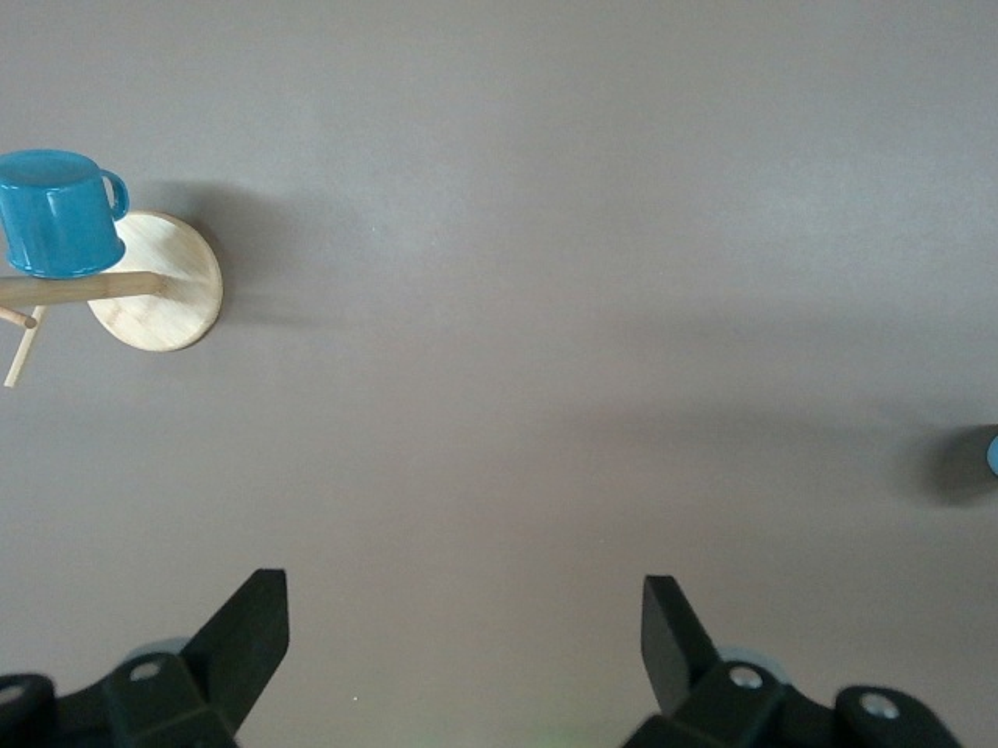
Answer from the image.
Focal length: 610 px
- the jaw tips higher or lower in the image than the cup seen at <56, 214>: lower
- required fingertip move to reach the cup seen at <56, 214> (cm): 29.7 left, 15.4 up, 26.1 forward
